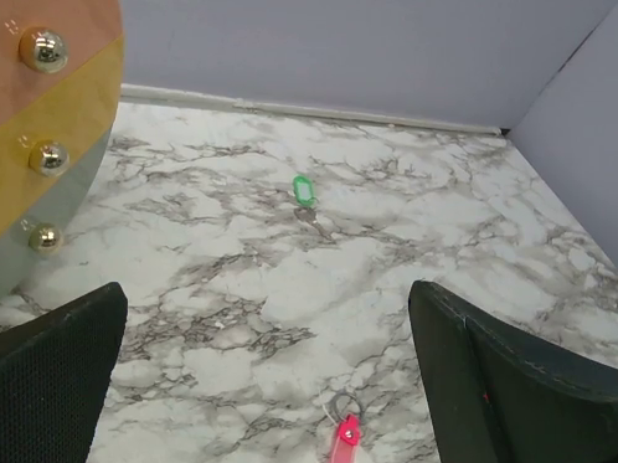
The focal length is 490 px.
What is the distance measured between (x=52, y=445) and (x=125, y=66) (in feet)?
1.860

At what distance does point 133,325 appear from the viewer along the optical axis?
390mm

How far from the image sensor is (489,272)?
0.624 metres

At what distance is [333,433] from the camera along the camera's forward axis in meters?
0.398

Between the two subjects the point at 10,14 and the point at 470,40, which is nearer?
the point at 10,14

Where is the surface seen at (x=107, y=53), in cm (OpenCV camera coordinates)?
(-13.8, -12.2, 32.7)

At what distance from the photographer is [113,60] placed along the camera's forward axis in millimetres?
340

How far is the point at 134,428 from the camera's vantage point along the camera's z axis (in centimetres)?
34.0

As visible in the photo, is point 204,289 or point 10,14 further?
point 204,289

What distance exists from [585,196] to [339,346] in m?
0.609

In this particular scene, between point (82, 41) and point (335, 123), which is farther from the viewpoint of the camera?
point (335, 123)

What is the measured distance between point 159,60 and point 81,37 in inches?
12.75

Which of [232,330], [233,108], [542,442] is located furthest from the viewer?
[233,108]

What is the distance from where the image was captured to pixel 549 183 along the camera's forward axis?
896 mm

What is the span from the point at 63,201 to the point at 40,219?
31mm

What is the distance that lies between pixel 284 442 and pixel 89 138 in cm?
27.4

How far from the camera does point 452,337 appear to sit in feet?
0.372

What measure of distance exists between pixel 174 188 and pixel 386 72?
39.6 cm

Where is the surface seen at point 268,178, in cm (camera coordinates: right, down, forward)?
(-4.8, -6.3, 57.7)

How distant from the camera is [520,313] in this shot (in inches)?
23.36

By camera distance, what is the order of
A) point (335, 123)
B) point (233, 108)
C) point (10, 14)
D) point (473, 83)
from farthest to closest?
point (473, 83)
point (335, 123)
point (233, 108)
point (10, 14)

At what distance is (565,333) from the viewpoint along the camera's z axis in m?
0.601

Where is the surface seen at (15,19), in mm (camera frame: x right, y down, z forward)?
(-140, -101, 225)
